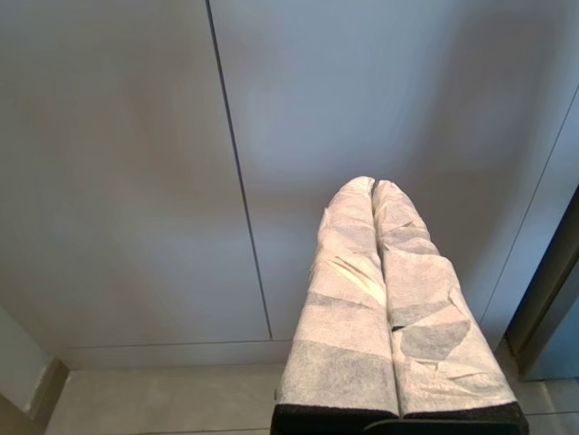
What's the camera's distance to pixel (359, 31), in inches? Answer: 20.8
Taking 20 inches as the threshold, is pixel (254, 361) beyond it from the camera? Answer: Yep.
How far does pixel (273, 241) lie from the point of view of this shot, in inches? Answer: 31.3
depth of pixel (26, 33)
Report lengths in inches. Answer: 21.0
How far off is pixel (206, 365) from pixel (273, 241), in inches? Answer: 18.5
